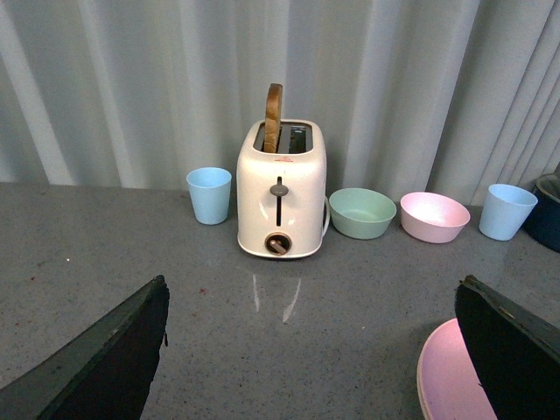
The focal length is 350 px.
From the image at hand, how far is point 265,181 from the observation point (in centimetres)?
46.9

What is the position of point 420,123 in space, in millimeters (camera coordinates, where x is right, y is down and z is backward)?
(257, -167, -634)

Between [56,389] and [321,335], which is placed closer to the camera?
[56,389]

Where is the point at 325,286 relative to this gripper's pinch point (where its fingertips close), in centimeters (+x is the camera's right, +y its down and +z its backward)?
(5.9, 8.4, -41.3)

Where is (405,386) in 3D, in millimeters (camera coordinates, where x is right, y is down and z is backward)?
(138, 187, -379)

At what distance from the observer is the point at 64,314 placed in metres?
0.453

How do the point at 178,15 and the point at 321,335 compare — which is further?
the point at 178,15

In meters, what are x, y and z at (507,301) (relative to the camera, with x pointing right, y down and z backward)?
(0.057, 0.022, -0.087)

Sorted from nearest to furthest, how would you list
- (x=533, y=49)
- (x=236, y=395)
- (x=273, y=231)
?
1. (x=236, y=395)
2. (x=273, y=231)
3. (x=533, y=49)

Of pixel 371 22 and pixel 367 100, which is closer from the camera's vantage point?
pixel 371 22

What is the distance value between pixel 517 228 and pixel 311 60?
0.474 m

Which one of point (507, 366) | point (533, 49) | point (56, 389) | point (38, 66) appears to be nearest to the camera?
point (56, 389)

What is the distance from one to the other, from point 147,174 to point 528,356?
2.526 ft

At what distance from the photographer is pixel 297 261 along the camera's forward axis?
56.4cm

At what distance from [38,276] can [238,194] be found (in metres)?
0.322

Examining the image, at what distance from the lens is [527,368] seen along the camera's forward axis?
2.96 inches

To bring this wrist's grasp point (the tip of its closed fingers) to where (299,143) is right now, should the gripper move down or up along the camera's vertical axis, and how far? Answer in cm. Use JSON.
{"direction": "up", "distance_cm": 14.0}

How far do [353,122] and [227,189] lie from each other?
0.872ft

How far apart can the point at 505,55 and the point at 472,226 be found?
301mm

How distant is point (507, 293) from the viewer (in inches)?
20.14

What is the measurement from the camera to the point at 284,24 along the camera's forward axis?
1.886 feet

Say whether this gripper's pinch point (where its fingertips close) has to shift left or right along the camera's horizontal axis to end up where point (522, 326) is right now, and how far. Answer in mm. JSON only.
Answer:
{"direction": "right", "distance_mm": 45}

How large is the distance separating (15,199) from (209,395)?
2.062 feet

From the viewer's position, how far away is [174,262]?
0.550 meters

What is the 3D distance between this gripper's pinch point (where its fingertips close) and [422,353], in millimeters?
330

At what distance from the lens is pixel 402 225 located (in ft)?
2.116

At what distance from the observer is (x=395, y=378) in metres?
0.387
